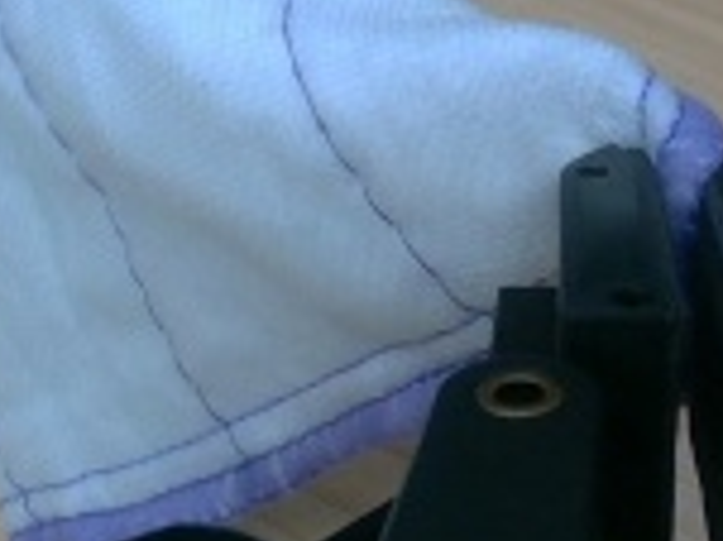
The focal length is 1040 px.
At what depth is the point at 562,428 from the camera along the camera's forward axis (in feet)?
0.219

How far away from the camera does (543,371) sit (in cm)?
7.2

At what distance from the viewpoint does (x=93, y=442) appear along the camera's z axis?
180mm

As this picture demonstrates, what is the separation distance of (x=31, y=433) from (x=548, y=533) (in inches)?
5.64

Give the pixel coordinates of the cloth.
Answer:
(98,117)

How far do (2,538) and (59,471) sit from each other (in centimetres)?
2.2

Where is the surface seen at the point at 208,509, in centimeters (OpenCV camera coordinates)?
(-2.3, 3.7, 17.3)

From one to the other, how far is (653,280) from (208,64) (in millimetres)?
74

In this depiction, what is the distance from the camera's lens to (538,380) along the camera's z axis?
0.235 ft

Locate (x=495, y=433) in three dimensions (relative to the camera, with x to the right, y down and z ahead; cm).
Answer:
(0.9, 1.0, 6.7)

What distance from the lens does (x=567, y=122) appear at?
0.345 feet

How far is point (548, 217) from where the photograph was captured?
110 millimetres

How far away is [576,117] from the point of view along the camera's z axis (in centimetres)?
10.5

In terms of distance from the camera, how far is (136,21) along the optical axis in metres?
0.143
